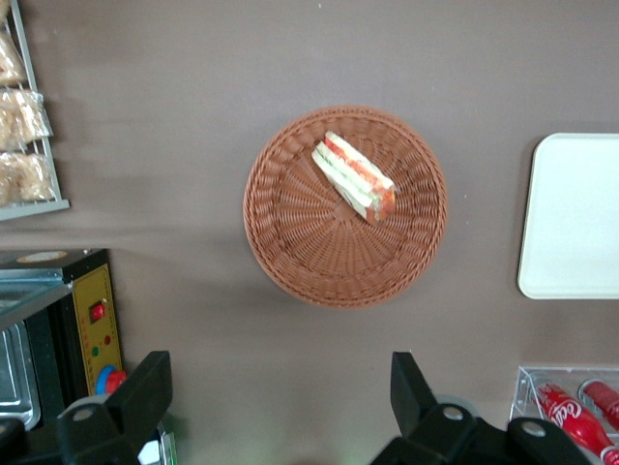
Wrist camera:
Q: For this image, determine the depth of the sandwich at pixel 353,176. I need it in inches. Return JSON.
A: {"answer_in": 19.3}
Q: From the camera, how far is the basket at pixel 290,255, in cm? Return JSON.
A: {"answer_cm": 58.8}
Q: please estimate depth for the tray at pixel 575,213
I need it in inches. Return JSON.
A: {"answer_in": 23.5}
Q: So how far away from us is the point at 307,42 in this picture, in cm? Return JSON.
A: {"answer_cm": 54.5}
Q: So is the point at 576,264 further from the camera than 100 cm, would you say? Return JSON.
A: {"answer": false}
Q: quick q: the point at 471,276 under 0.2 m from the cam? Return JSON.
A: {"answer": false}
